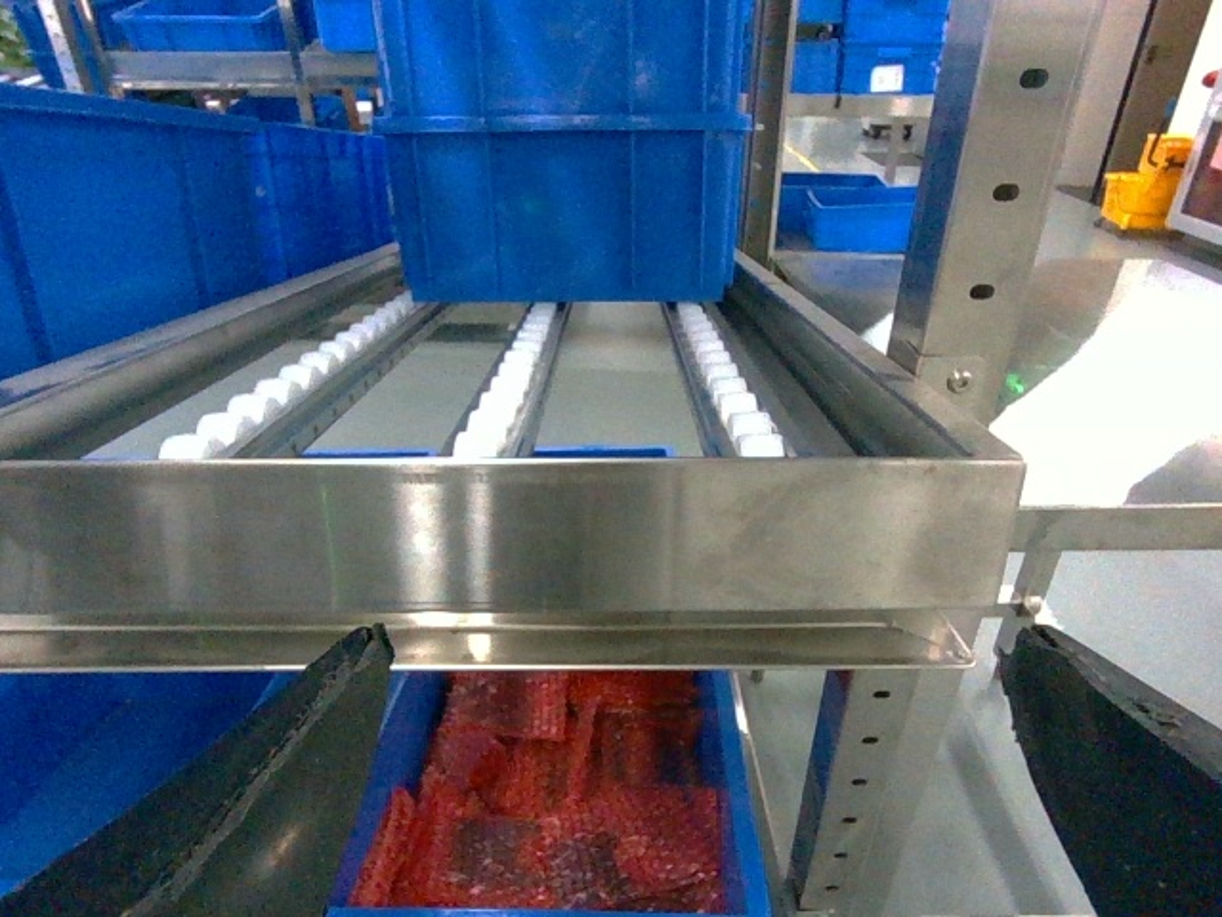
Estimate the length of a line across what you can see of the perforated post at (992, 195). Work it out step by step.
Physical size ≈ 6.4 cm
Opposite edges: (920, 176), (1047, 211)
Size in the image = sqrt((1047 - 920)^2 + (211 - 176)^2) = 132 px
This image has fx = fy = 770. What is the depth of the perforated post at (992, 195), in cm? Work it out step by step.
Depth = focal length * physical size / size in the image = 770 * 6.4 / 132 = 37.3 cm
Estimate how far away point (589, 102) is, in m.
0.68
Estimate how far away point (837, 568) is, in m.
0.31
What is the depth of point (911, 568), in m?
0.31
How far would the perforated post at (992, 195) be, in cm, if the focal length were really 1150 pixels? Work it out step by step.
Depth = focal length * physical size / size in the image = 1150 * 6.4 / 132 = 55.8 cm
